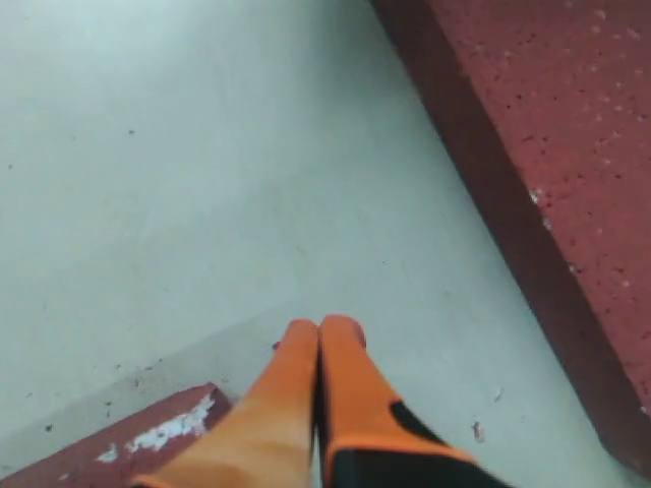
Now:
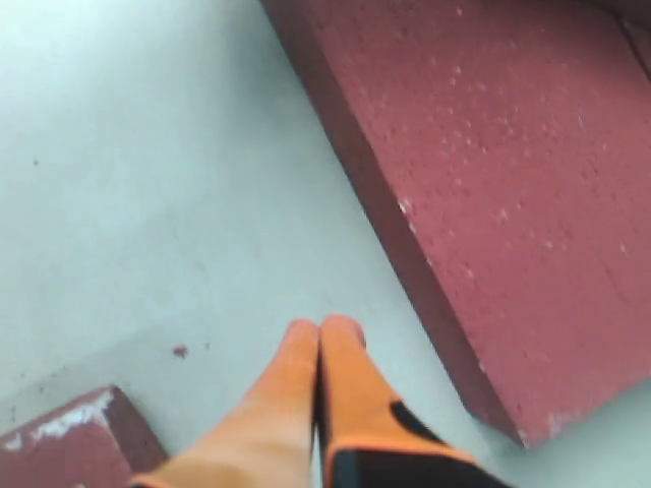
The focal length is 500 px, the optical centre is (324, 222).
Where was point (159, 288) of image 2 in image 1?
[259, 275]
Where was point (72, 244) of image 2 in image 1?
[171, 225]
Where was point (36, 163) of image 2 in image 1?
[133, 137]
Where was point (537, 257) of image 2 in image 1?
out of view
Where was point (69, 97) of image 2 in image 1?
[167, 64]
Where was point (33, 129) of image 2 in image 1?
[130, 100]
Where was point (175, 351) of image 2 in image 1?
[276, 344]
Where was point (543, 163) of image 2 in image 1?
out of view
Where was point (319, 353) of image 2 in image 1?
on the gripper
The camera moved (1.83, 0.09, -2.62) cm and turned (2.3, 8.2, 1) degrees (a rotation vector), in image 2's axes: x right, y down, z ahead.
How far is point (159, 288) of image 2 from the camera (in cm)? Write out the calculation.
Match in image 1: (259, 275)
Lens distortion: small
Corrected for the turn = (259, 275) rotated by (-2.3, -8.2, -1) degrees = (185, 299)
Parallax in x = 185 − 159 = 26 px
Pixels from centre = 185 − 324 = -139 px
Depth = (focal length × move right − pixels from centre × move ahead) ÷ parallax = (500 × 1.83 − (-139) × (-2.62)) ÷ 26 = (915 − 364.18) ÷ 26 = 550.82 ÷ 26 = 21.2 cm
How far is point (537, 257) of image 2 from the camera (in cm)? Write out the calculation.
Match in image 1: out of view, so can't triangulate
Depth by eye ≈ 18.9 cm
